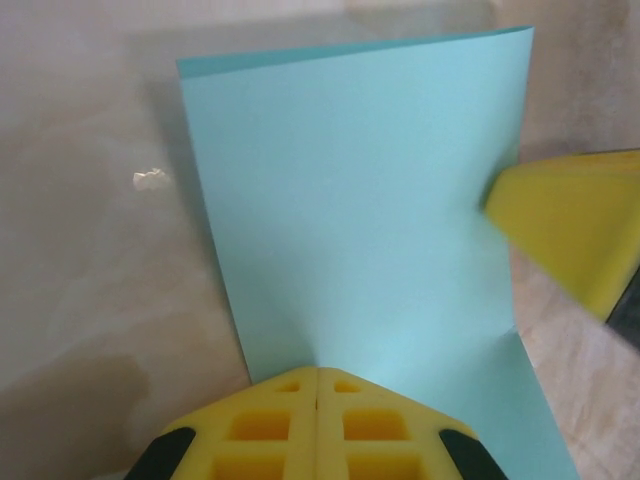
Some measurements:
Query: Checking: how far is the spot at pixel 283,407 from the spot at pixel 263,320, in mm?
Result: 17 mm.
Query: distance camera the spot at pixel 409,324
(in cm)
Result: 10.5 cm.
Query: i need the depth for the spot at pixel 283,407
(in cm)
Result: 7.2 cm.
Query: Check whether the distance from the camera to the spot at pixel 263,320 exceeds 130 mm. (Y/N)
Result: N.
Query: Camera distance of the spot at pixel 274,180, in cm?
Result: 7.3 cm.
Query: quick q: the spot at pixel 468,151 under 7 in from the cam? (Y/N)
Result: Y.
